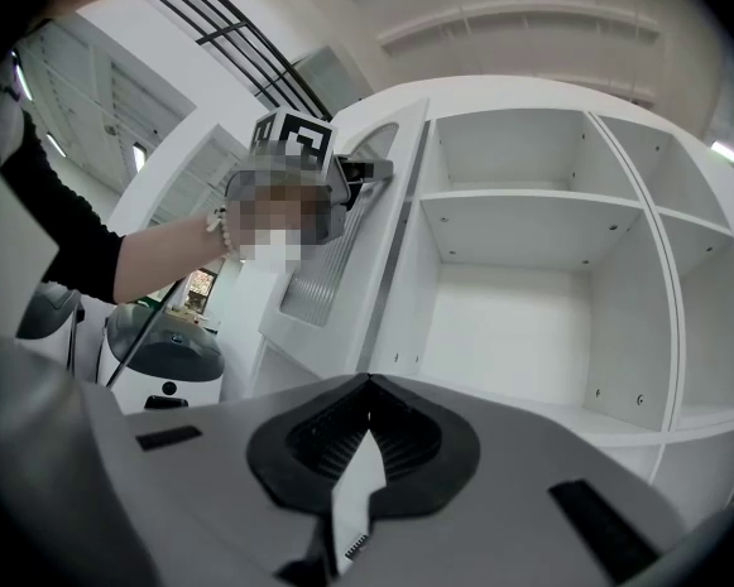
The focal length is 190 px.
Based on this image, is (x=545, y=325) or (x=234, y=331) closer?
(x=545, y=325)

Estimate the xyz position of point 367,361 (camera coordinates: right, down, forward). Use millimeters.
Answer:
(0, 91, 248)

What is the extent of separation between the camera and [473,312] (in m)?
0.419

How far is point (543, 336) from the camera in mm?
321

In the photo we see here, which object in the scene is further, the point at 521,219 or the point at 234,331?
the point at 234,331

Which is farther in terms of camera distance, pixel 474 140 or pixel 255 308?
pixel 255 308

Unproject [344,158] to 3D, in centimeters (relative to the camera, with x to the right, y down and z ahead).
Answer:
(-2.8, -15.9, 19.5)

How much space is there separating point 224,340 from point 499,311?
146.2cm

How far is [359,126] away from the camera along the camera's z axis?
1186 millimetres

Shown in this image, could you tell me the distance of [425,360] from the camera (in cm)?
43.8

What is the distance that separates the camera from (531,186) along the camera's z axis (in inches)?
16.44

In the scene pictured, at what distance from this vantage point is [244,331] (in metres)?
0.962

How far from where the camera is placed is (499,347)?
1.197 ft

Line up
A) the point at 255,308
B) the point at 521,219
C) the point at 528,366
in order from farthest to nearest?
the point at 255,308
the point at 528,366
the point at 521,219

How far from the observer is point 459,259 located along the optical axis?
45.3 centimetres

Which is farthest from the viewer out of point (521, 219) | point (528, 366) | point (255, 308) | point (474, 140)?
point (255, 308)

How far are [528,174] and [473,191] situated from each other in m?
0.396

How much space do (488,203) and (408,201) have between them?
0.136 m

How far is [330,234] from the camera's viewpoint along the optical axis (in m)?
0.248

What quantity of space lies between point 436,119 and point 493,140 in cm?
16.7

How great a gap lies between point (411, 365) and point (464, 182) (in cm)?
59.4

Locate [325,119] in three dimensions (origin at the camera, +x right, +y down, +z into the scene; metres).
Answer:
(-0.524, -2.115, 1.791)

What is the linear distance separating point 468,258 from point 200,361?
3.148 ft
